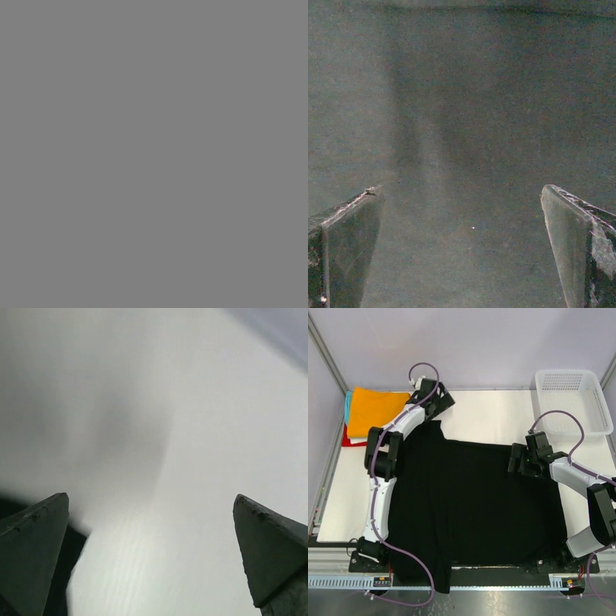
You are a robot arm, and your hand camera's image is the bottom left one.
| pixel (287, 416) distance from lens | 27.5 centimeters |
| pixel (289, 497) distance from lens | 29.0 centimeters |
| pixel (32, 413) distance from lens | 16.4 centimeters |
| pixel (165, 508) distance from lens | 21.6 centimeters |
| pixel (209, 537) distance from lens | 24.1 centimeters |
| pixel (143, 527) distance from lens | 20.8 centimeters |
